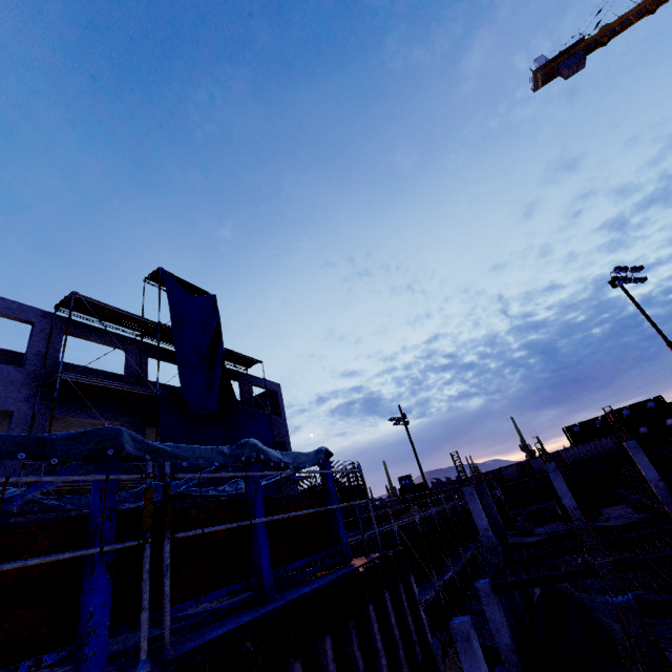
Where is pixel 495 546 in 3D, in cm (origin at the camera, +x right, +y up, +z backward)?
(937, -1240, -1980)

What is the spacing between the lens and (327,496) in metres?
5.73

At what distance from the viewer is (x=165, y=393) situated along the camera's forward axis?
16.2 meters

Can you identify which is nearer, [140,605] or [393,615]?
[140,605]

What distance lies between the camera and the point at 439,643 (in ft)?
61.2

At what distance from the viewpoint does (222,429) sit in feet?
59.7

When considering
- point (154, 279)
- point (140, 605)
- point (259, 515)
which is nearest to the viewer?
point (140, 605)

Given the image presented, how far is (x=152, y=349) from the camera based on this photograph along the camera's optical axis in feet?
61.9

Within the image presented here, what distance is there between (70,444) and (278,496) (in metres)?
2.99

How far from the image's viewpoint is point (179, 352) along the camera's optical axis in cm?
1767

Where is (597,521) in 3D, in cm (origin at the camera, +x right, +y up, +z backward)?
(1771, -1253, -2272)

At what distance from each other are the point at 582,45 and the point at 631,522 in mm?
57419

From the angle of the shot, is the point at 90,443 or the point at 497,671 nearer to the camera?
the point at 90,443

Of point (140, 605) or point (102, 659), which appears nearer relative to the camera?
point (102, 659)

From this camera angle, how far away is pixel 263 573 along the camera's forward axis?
152 inches

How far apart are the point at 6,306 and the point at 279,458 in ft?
51.9

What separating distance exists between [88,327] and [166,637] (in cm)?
1768

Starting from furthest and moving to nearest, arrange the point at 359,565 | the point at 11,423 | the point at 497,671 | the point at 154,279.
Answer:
1. the point at 154,279
2. the point at 497,671
3. the point at 11,423
4. the point at 359,565

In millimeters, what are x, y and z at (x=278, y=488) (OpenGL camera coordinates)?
(-3382, -9030, -19859)

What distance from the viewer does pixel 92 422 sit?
1600 cm

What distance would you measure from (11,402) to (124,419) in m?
4.18

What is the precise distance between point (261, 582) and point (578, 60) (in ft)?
216

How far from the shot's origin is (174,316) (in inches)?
734
